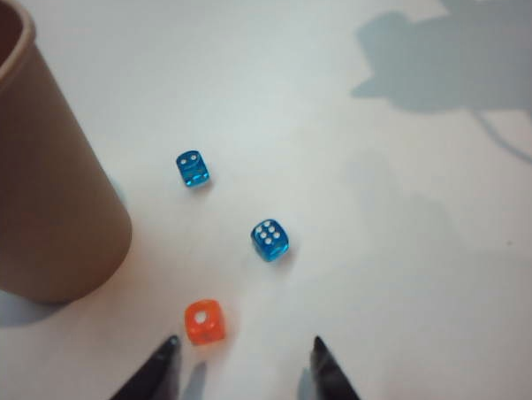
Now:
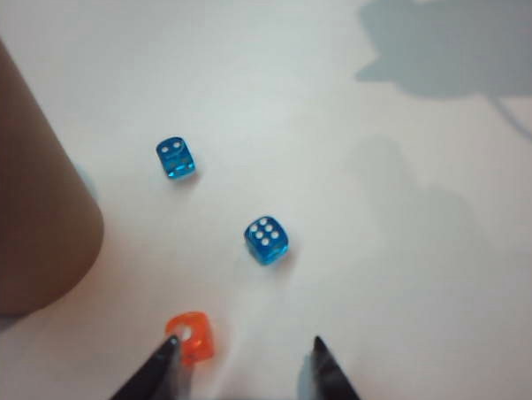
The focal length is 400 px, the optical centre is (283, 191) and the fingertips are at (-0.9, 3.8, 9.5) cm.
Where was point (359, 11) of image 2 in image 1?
[358, 33]
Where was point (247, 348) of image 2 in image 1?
[252, 334]
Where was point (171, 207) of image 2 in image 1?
[189, 211]
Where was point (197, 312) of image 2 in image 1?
[211, 300]
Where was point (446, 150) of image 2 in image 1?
[432, 160]
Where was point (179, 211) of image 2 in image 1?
[196, 215]
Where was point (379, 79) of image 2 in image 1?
[373, 95]
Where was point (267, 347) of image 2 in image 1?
[269, 331]
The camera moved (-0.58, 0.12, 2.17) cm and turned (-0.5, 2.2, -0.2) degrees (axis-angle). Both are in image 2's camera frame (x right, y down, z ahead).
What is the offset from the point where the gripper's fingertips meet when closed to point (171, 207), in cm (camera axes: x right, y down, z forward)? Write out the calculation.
Same point in image 1: (189, 211)
Lens distortion: small
Corrected for the turn = (189, 211) rotated by (0.5, -2.2, 0.2) degrees = (173, 207)
Parallax in x = 173 − 171 = 2 px, too small to triangulate
Depth ≈ 15.6 cm
Right of the camera = (x − centre x) × depth ÷ focal length = (171 − 283) × 15.6 ÷ 400 = -4.4 cm
Down from the camera = (y − centre y) × depth ÷ focal length = (207 − 191) × 15.6 ÷ 400 = 0.6 cm
Offset = (right, down, depth) − fingertips = (-4.4, 0.6, 15.6) − (-0.9, 3.8, 9.5) = (-3.5, -3.2, 6.1) cm
Between the fingers? no
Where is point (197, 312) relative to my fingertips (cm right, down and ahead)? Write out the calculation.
Same point in image 1: (211, 300)
Lens distortion: small
Corrected for the turn = (211, 300) rotated by (0.5, -2.2, 0.2) degrees = (195, 297)
Parallax in y = 297 − 312 = -15 px
Pixels from centre = 297 − 191 = 106 px
Depth = (focal length × move down − pixels from centre × move ahead) ÷ parallax = (400 × 0.12 − 106 × 2.17) ÷ (-15) = (48 − 230.02) ÷ (-15) = -182.02 ÷ (-15) = 12.1 cm
Right of the camera = (x − centre x) × depth ÷ focal length = (197 − 283) × 12.1 ÷ 400 = -2.6 cm
Down from the camera = (y − centre y) × depth ÷ focal length = (312 − 191) × 12.1 ÷ 400 = 3.7 cm
Offset = (right, down, depth) − fingertips = (-2.6, 3.7, 12.1) − (-0.9, 3.8, 9.5) = (-1.7, -0.1, 2.6) cm
Between the fingers? no
